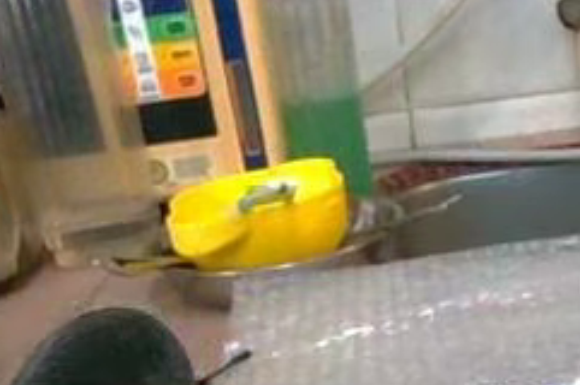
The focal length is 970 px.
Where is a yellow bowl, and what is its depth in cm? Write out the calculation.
Pixel: (220, 229)
Edge pixels: (172, 236), (347, 201)
Apparent size = sqrt((347 - 172)^2 + (236 - 201)^2) = 178 px
Actual size: about 10.6 cm
Depth = focal length * actual size / apparent size = 970 * 10.6 / 178 = 57.8 cm
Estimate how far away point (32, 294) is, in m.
0.644
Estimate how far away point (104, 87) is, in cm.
66.9
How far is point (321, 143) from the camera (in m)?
0.742
